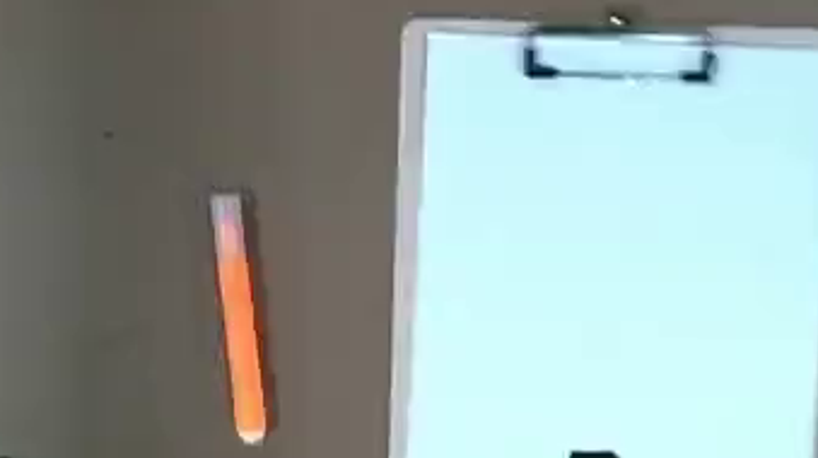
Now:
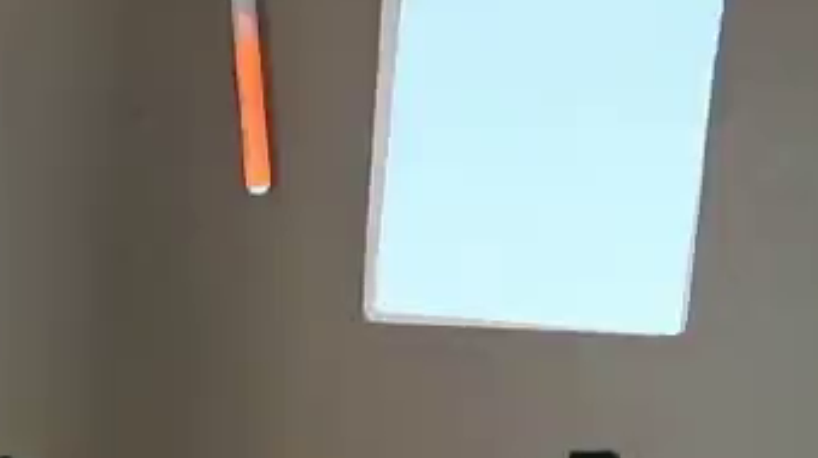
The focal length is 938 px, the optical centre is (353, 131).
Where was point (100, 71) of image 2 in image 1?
[60, 292]
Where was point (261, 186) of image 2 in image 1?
[255, 432]
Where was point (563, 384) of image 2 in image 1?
out of view
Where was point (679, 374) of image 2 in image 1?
out of view
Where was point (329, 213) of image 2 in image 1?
out of view
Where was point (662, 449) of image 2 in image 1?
out of view
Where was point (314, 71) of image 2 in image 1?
[317, 288]
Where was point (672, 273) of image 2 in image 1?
out of view
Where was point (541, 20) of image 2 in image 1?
[599, 219]
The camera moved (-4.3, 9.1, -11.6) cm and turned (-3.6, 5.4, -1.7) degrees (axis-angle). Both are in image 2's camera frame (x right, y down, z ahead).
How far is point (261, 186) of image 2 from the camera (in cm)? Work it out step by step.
Match in image 1: (255, 432)
Lens distortion: small
Corrected for the turn = (255, 432) rotated by (3.6, -5.4, 1.7) degrees = (159, 368)
Disparity in y = 368 − 186 = 182 px
Pixels from centre = 368 − 131 = 237 px
Depth = (focal length × move down − pixels from centre × move ahead) ÷ disparity = (938 × 9.1 − 237 × (-11.6)) ÷ 182 = (8535.8 − (-2749.2)) ÷ 182 = 11285 ÷ 182 = 62.0 cm
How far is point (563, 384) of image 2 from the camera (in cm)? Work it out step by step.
Match in image 1: out of view, so can't triangulate
Estimated depth ≈ 64.1 cm
